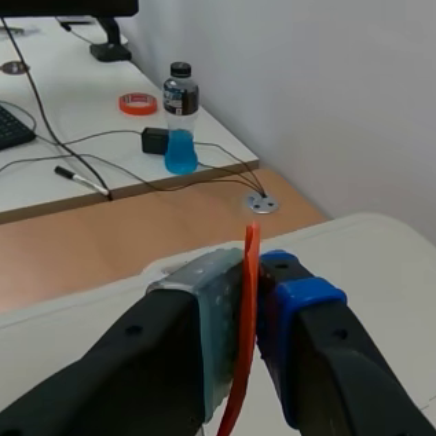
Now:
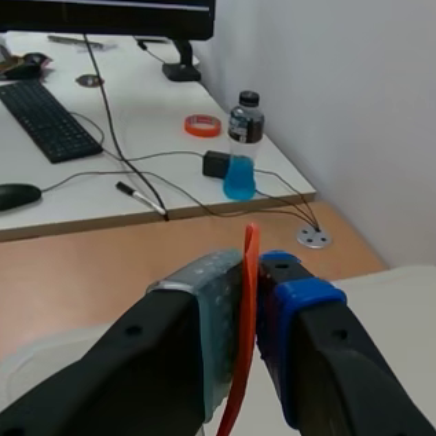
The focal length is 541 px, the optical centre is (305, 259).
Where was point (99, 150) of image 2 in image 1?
[32, 137]
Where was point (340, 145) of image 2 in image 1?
[277, 109]
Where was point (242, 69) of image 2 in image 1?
[172, 43]
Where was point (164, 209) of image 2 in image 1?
[107, 190]
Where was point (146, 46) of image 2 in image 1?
[70, 27]
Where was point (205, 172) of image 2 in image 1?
[145, 149]
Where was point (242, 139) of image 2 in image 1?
[178, 111]
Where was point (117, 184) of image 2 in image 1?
[55, 169]
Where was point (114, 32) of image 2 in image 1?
[34, 14]
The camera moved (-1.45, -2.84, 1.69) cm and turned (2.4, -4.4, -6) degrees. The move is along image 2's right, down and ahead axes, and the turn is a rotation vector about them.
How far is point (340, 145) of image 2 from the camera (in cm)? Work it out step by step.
In image 1: (277, 109)
Lens distortion: small
Corrected for the turn = (277, 109) rotated by (-2.4, 4.4, 6) degrees = (333, 133)
Disparity in y = 133 - 145 = -12 px
Pixels from centre = 133 - 259 = -126 px
Depth = (focal length * move down - pixels from centre * move ahead) / disparity = (541 * (-2.84) - (-126) * 1.69) / (-12) = (-1536.44 - (-212.94)) / (-12) = -1323.5 / (-12) = 110.3 cm
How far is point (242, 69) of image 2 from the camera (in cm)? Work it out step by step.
In image 1: (172, 43)
Lens distortion: small
Corrected for the turn = (172, 43) rotated by (-2.4, 4.4, 6) degrees = (238, 62)
Disparity in y = 62 - 69 = -7 px, too small to triangulate
Estimated depth ~ 145.8 cm
